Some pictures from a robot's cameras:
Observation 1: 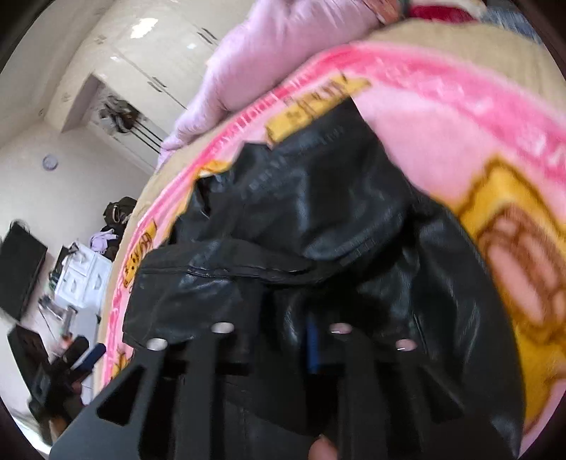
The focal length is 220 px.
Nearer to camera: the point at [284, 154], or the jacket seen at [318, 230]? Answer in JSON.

{"result": "jacket seen at [318, 230]"}

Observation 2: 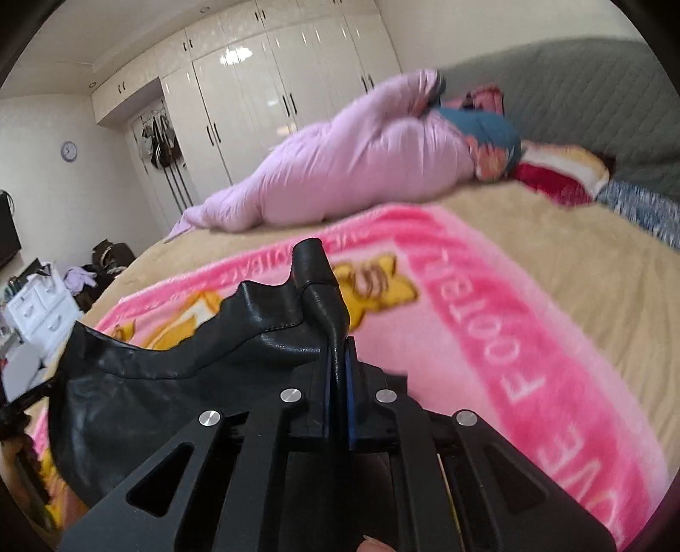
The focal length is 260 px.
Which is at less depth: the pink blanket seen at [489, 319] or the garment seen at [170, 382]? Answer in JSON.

{"result": "garment"}

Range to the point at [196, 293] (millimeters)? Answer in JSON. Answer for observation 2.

{"result_mm": 525}

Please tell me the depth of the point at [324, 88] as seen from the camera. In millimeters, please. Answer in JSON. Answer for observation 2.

{"result_mm": 2008}

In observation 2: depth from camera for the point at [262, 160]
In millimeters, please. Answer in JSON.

{"result_mm": 2289}

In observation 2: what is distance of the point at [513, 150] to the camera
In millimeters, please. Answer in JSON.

{"result_mm": 627}

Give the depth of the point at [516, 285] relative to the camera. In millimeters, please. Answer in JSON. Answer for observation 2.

{"result_mm": 283}

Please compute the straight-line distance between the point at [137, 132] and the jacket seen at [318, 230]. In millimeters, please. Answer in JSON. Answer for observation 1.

{"result_mm": 3551}

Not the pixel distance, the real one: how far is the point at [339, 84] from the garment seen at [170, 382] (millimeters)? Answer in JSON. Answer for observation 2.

{"result_mm": 2687}

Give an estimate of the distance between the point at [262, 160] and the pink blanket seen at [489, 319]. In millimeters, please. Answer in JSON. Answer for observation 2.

{"result_mm": 2535}

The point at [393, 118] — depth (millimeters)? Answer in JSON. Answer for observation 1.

{"result_mm": 199}

